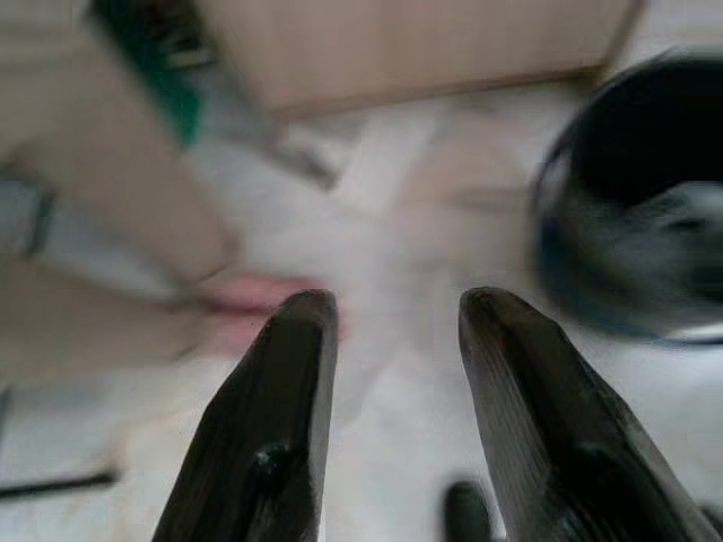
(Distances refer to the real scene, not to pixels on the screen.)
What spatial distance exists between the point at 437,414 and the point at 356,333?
0.177m

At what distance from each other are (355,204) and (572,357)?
74.8cm

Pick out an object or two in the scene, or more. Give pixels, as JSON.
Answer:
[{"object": "bin", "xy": [644, 192]}]

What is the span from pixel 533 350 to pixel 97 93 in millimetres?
358

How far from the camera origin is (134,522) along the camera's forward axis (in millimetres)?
669

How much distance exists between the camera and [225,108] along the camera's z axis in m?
0.891

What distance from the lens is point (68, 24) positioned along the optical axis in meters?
0.307

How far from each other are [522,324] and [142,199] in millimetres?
402

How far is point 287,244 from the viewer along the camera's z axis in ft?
2.615

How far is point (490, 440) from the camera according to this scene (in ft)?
0.271

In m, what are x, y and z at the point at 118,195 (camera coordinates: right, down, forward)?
(-0.203, -0.060, 0.380)

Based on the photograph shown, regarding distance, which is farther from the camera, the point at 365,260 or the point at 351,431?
the point at 365,260

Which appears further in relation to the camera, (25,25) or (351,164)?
(351,164)

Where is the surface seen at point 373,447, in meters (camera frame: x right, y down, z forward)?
(0.015, 0.255, 0.647)

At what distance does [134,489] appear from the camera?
0.692 metres

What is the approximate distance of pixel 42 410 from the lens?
0.771 meters

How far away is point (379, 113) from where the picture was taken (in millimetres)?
848

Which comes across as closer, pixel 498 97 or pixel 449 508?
pixel 449 508
